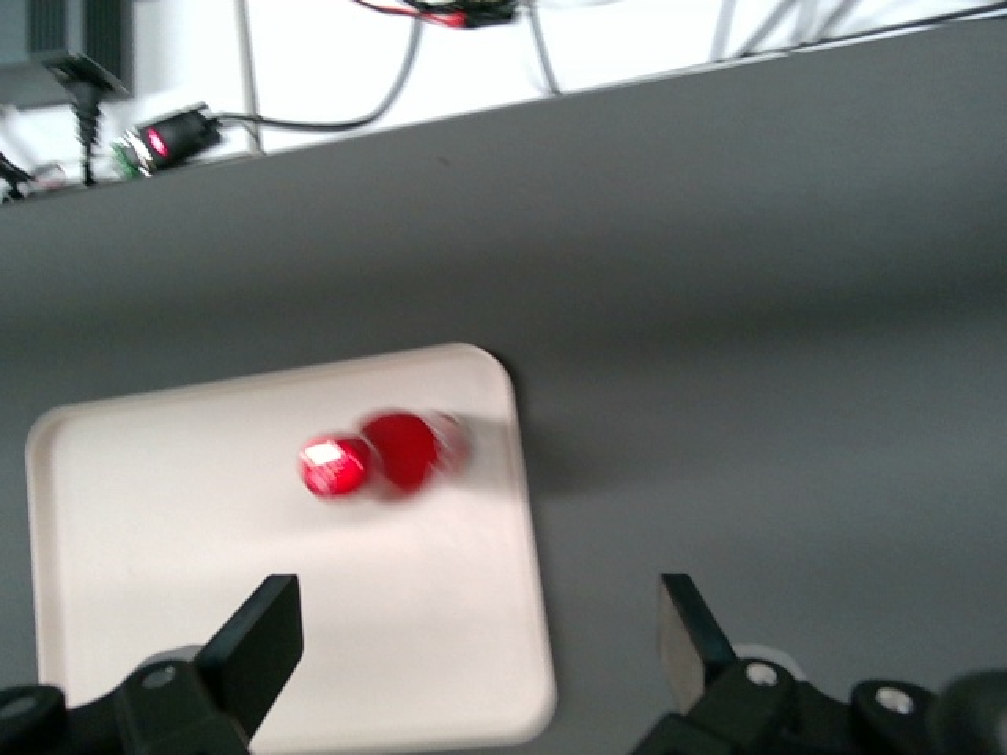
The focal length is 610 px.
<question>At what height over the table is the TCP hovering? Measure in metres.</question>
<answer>Roughly 0.267 metres</answer>
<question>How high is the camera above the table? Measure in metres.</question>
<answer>Roughly 0.423 metres</answer>
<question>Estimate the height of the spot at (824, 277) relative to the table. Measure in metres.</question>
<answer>Roughly 0.000 metres</answer>
